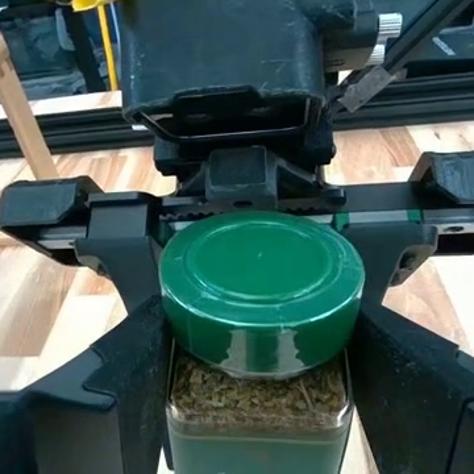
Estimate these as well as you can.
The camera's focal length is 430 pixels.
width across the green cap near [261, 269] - 4 centimeters
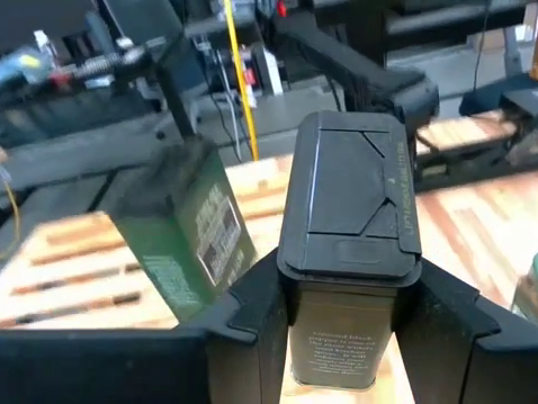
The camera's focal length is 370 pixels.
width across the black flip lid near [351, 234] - 3 centimeters
